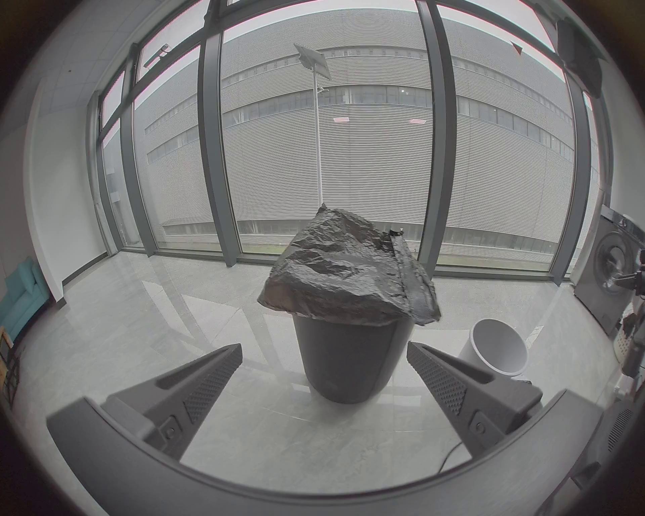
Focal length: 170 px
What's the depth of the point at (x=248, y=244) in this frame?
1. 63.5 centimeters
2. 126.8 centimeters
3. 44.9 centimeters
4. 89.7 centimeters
2
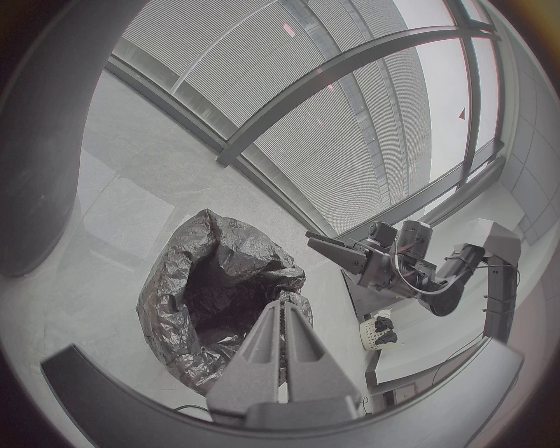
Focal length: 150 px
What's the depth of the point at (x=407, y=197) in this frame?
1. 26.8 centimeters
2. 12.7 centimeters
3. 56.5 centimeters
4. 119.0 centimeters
4
